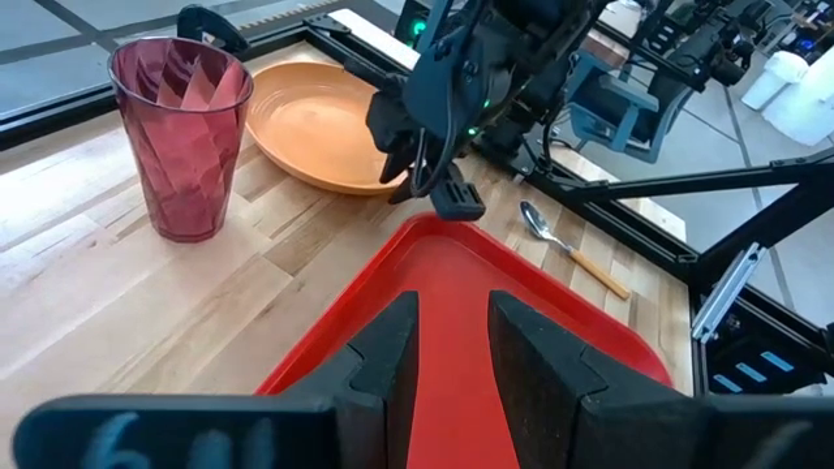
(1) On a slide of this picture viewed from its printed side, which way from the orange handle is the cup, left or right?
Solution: left
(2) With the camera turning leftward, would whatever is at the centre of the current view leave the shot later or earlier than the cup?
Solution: earlier
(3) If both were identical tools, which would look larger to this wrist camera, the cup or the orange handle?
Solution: the cup
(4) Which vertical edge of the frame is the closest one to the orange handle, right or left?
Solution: right
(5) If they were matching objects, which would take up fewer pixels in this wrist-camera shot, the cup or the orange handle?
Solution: the orange handle
